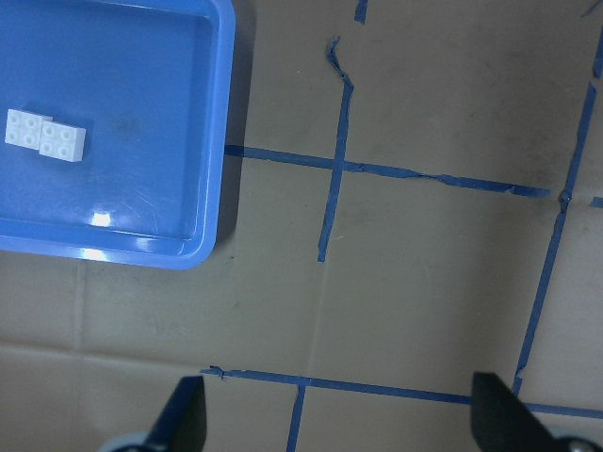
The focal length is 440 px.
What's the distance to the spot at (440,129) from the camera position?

43.6 centimeters.

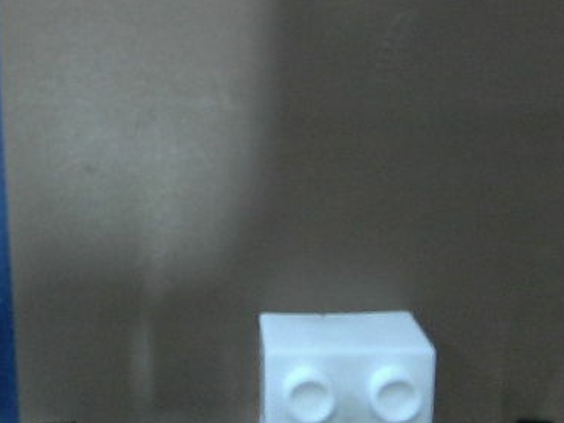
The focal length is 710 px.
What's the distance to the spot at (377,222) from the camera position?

15.5 centimeters.

